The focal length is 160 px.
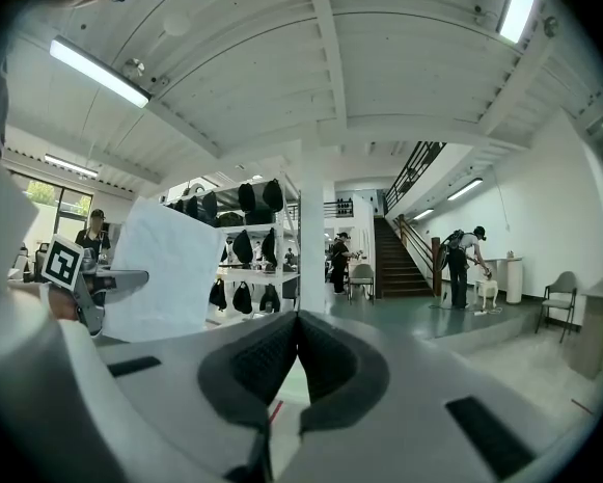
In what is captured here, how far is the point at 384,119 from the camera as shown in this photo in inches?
57.28

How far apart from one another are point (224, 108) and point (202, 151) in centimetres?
73.3

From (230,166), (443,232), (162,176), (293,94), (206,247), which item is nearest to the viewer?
(206,247)

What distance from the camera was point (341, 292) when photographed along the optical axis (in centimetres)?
363.7

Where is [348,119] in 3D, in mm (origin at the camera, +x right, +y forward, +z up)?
(574, 1563, 1464)

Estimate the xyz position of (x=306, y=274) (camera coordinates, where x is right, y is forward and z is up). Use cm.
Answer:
(5.1, 152.8, -32.8)

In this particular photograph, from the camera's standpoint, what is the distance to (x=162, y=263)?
25.6 cm

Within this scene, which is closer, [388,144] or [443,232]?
[443,232]

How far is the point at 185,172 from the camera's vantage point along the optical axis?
2.374 m

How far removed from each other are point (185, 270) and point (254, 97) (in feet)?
6.193

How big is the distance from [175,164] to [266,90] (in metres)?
2.314

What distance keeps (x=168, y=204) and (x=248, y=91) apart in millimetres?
1594

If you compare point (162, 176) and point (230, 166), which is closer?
point (230, 166)

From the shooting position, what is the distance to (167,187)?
2609 millimetres

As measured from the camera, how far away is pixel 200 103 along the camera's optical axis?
47.24 inches

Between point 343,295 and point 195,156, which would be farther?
point 343,295

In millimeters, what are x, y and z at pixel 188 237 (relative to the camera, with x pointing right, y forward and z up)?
(-246, 297, 7)

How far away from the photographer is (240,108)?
4.552 feet

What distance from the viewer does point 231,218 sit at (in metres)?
1.565

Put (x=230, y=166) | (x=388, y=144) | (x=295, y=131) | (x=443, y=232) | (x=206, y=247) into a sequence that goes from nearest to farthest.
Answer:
1. (x=206, y=247)
2. (x=295, y=131)
3. (x=230, y=166)
4. (x=443, y=232)
5. (x=388, y=144)

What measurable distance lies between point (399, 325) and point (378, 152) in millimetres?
6184

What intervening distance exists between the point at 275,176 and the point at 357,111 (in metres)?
1.334

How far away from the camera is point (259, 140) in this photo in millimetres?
1871
